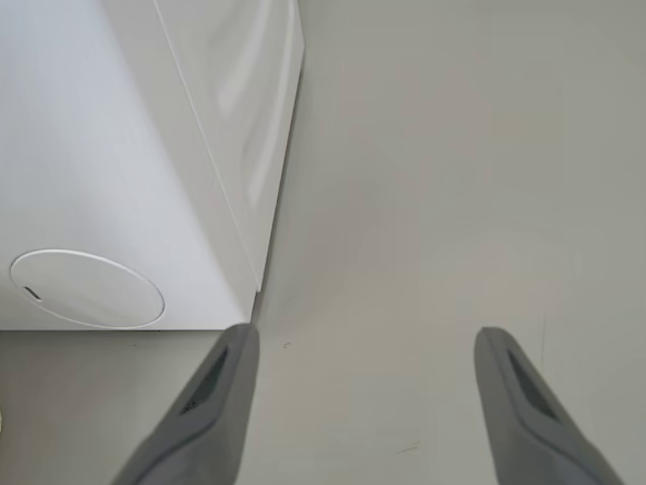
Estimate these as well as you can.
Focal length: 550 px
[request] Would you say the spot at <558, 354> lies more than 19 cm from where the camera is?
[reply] Yes.
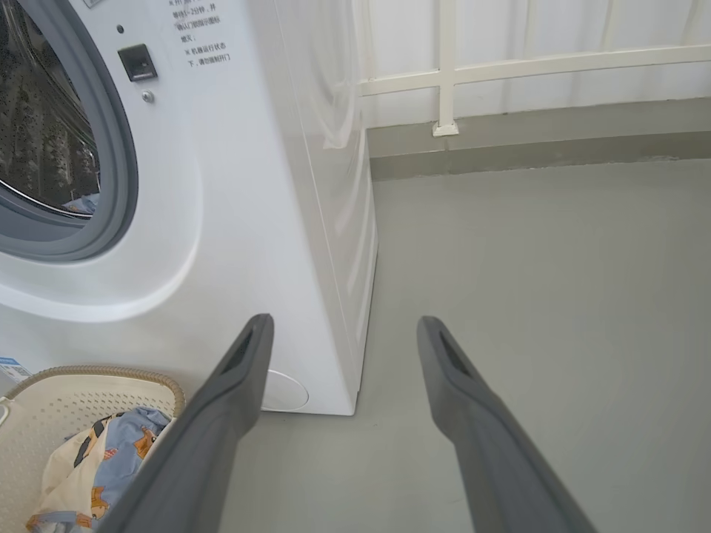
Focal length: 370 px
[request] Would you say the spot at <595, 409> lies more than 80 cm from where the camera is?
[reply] No.
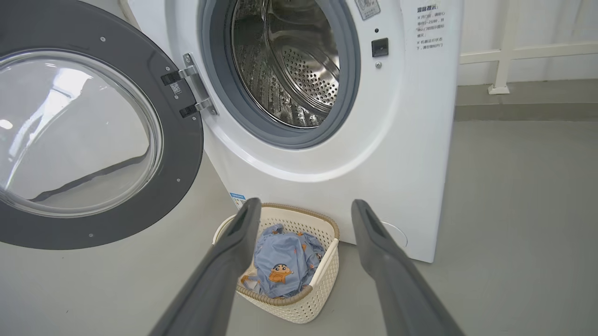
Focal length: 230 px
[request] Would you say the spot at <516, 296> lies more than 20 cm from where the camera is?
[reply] Yes.
